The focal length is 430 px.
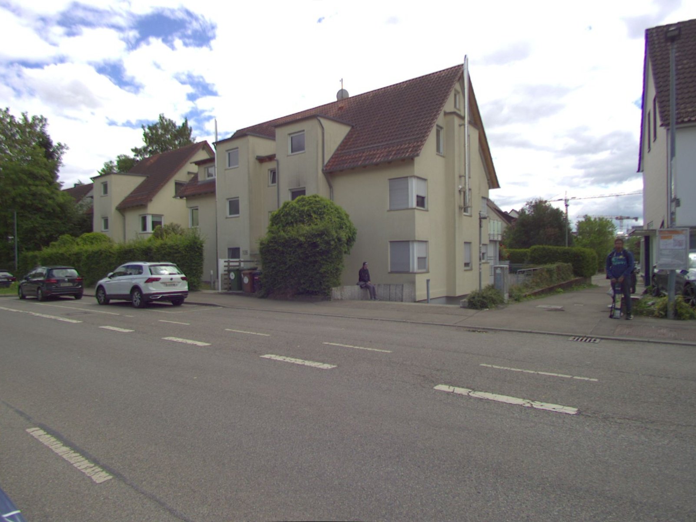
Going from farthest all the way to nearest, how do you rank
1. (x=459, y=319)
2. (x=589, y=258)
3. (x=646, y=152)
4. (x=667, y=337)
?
(x=589, y=258) → (x=646, y=152) → (x=459, y=319) → (x=667, y=337)

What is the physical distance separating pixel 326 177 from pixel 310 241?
6.48 meters

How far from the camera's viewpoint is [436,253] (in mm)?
21004

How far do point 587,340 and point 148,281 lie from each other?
12.9m

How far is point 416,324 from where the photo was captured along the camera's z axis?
10.8m

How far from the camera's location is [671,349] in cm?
756

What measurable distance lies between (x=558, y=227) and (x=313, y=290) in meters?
42.6

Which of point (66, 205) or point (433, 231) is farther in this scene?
point (66, 205)

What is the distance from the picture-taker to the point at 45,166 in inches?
1541

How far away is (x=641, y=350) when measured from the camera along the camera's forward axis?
7.54 metres

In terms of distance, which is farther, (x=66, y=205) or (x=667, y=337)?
(x=66, y=205)

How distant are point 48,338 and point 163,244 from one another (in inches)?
531

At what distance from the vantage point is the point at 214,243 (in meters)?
27.3

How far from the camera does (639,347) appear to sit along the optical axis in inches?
307

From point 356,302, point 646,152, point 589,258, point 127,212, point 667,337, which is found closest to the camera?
point 667,337

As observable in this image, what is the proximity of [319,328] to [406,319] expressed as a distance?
8.47 ft

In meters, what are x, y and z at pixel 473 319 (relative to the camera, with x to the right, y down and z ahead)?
(3.09, 1.42, 10.99)

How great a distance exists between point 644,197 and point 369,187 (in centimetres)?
1599

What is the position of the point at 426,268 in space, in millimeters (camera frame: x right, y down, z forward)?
(3631, 333, 20350)

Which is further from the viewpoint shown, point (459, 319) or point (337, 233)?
point (337, 233)

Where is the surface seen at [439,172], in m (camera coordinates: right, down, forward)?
(4.40, -4.19, 21.37)

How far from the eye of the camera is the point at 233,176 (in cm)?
2461

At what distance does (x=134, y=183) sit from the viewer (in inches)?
1367
